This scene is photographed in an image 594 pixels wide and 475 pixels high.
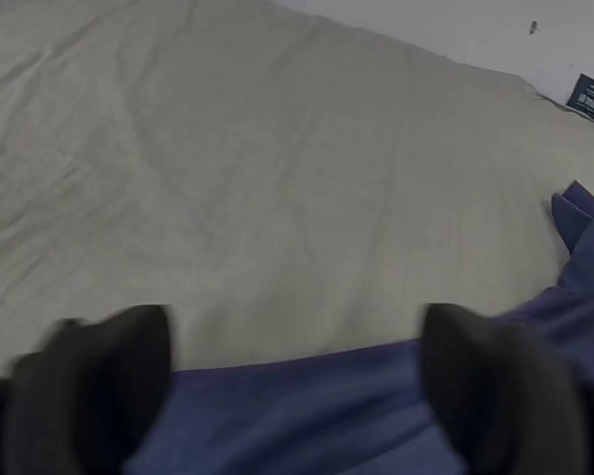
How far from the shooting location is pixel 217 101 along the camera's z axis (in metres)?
0.396

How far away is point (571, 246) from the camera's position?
1.119ft

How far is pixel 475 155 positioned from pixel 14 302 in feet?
1.743

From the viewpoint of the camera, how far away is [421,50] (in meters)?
0.785

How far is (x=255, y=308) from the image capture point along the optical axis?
0.243m

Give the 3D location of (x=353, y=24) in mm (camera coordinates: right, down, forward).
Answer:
(174, -624, 907)

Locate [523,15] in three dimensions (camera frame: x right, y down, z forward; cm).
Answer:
(66.8, -59.3, 73.6)

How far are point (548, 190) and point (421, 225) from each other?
10.33 inches

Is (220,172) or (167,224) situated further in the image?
(220,172)

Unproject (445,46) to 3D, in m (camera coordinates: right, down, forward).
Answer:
(0.448, -0.542, 0.874)

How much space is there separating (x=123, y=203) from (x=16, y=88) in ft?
0.857

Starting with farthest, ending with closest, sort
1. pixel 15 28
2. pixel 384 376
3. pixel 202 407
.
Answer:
pixel 15 28, pixel 384 376, pixel 202 407

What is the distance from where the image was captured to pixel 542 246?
1.139ft

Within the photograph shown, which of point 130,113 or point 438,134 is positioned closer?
point 130,113

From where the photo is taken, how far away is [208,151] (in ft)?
1.097

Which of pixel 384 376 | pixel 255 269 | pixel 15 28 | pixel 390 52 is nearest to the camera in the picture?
pixel 384 376

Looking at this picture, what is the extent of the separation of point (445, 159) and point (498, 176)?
82 mm

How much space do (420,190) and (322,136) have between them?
0.126m

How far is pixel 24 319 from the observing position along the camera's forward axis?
0.617ft

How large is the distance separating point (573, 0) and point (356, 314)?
1.103 m

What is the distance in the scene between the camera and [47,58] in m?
0.381

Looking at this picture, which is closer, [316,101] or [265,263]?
[265,263]

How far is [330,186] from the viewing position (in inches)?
13.32
